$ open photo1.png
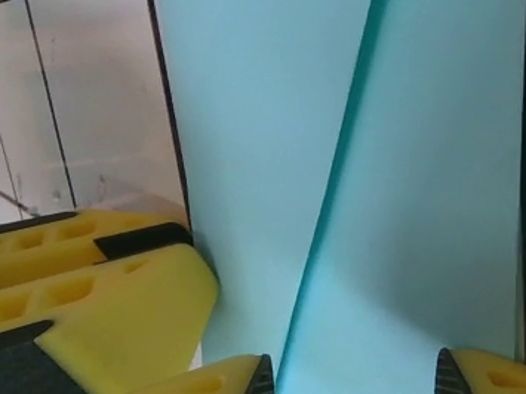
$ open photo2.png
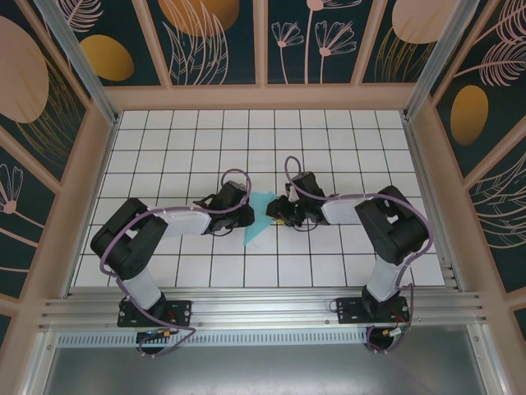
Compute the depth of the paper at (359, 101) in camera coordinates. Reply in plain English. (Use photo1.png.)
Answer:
9.3 cm or so.
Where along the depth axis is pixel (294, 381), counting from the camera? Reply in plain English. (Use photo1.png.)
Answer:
The depth is 13.6 cm.
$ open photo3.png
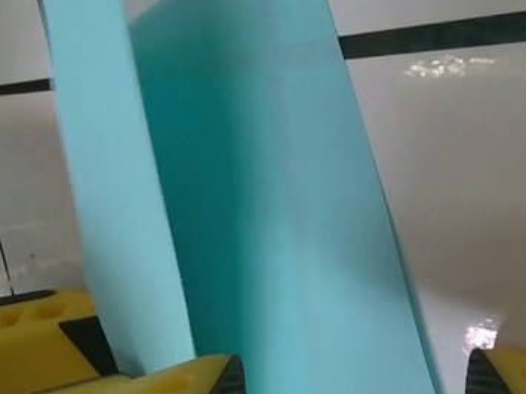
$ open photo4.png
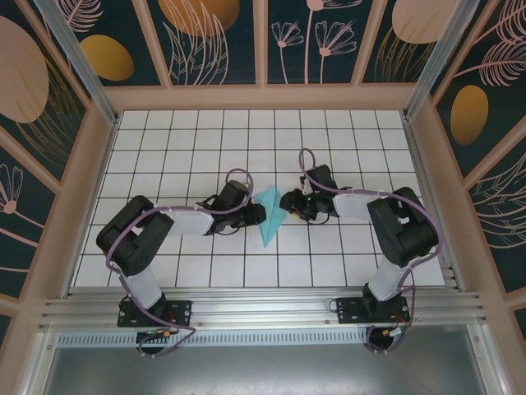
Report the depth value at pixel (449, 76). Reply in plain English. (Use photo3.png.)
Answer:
8.3 cm, roughly.
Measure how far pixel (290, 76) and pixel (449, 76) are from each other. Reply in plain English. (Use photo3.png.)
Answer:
Around 3.5 cm.
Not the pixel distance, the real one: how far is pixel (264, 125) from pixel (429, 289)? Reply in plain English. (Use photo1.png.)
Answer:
My estimate is 4.6 cm.
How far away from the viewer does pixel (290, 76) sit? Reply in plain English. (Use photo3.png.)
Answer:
Around 10.9 cm.
